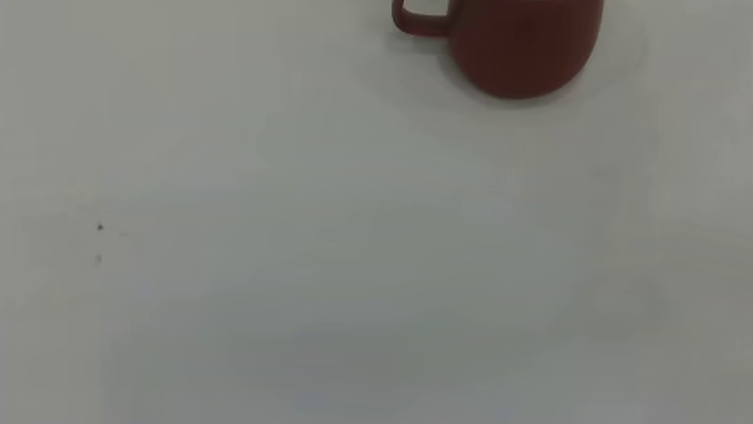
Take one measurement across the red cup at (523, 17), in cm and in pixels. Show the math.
Actual size ≈ 12.9 cm
Opposite edges: (392, 17), (601, 17)
Size in the image = 601 - 392 = 209 px
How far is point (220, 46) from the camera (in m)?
0.596
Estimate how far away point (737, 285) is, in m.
0.522
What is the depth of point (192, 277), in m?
0.527
